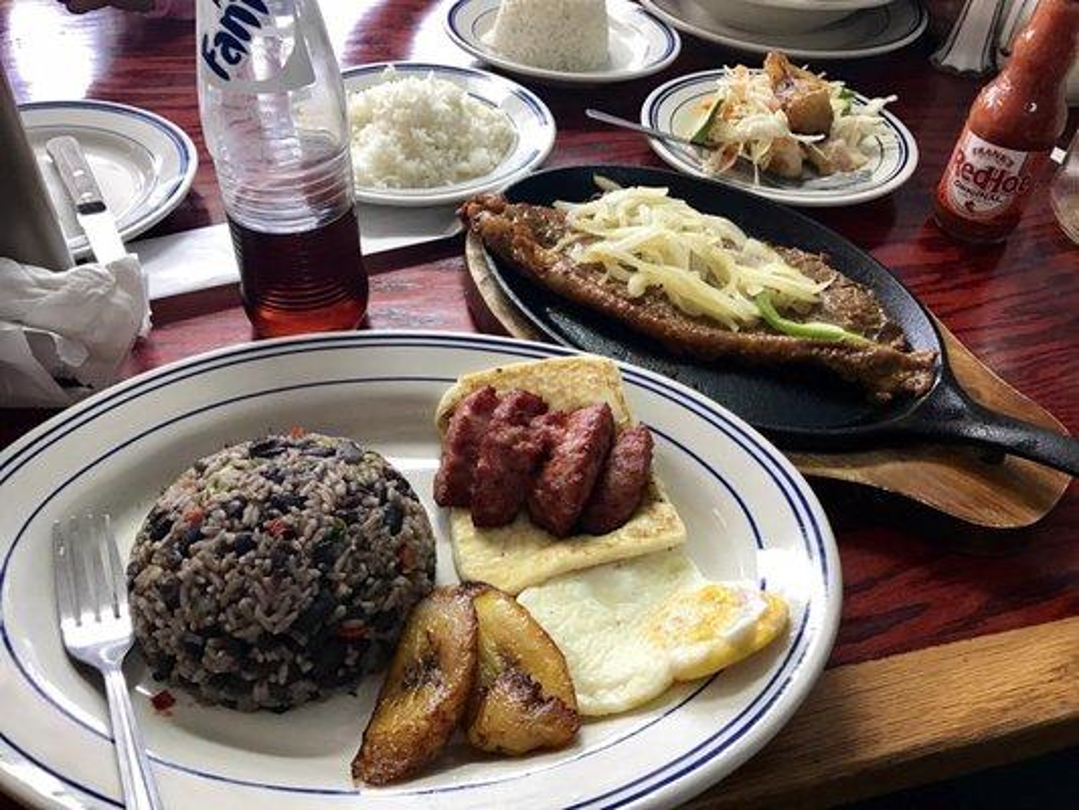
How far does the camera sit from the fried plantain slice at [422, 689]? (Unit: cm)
About 54.0 centimeters.
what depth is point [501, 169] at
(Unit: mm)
About 796 millimeters.
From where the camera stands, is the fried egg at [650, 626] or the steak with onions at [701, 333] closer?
The fried egg.
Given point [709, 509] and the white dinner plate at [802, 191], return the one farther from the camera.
The white dinner plate at [802, 191].
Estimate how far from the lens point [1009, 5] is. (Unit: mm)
About 966 millimeters.
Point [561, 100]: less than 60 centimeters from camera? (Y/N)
N.
